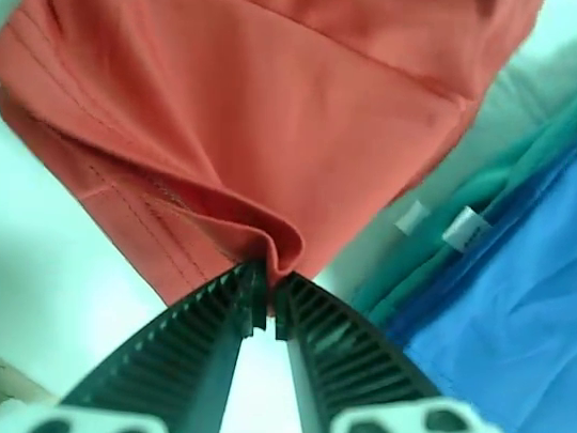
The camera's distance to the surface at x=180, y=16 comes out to 0.155 metres.
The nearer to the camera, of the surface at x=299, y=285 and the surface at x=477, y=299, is the surface at x=299, y=285.
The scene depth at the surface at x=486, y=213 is 0.163 metres.
